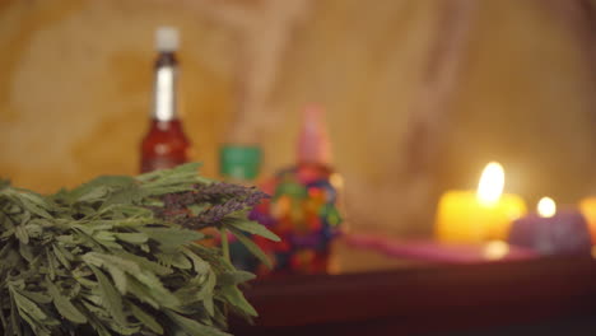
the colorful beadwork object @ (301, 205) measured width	0.06 meters
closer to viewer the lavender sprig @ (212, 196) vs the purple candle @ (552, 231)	the lavender sprig
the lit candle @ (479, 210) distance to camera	1.03 meters
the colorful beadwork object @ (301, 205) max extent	0.12 meters
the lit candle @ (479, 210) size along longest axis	0.08 meters
